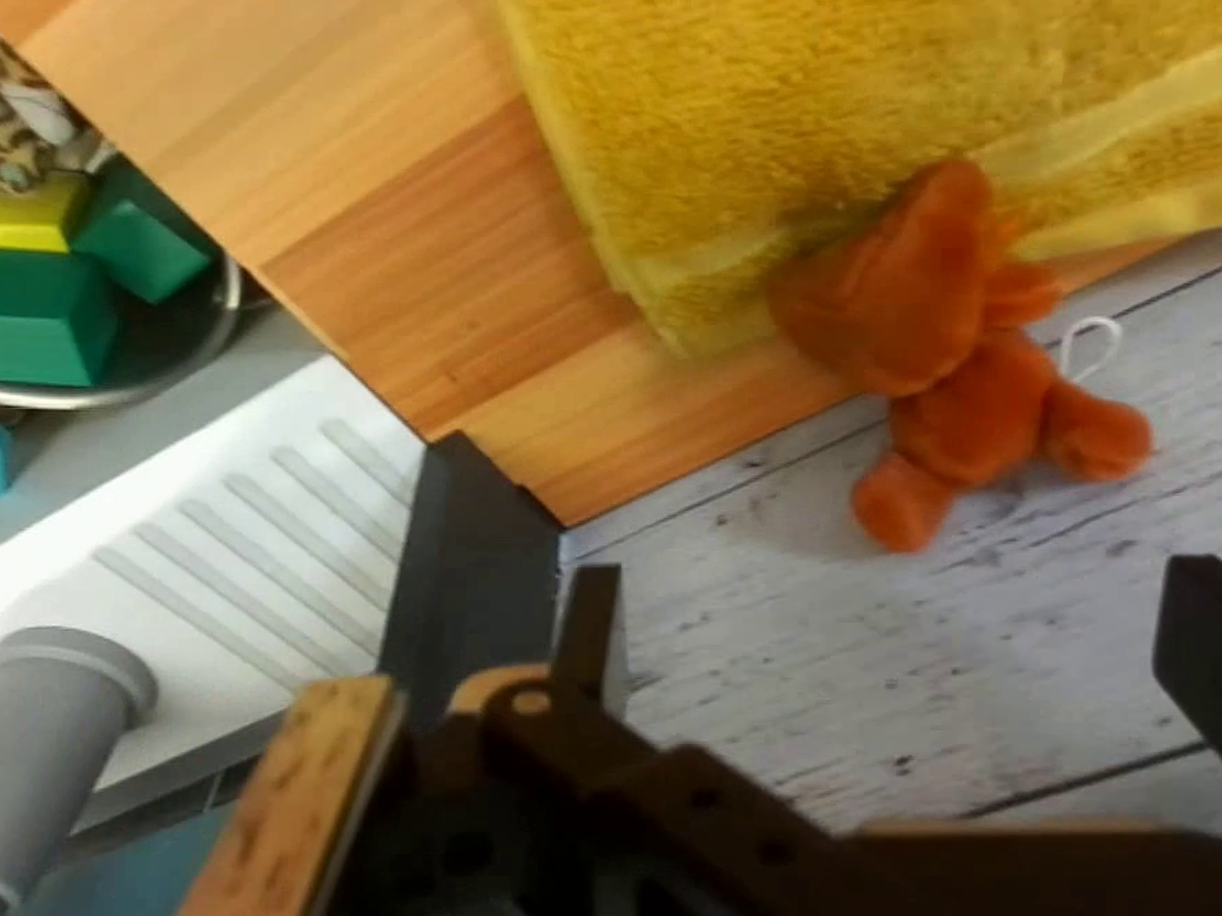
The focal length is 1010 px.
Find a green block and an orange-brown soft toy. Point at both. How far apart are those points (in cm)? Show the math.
Green block: at (36, 313), depth ~ 29.1 cm
Orange-brown soft toy: at (905, 306), depth ~ 19.8 cm
Difference across the image ~ 23.5 cm
Depth difference = 29.1 - 19.8 = 9.3 cm
Straight-line distance = sqrt(difference across the image**2 + depth difference**2) = sqrt(23.5**2 + 9.3**2) = 25.3 cm
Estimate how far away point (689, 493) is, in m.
0.274
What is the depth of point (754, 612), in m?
0.239
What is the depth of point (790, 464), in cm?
25.9
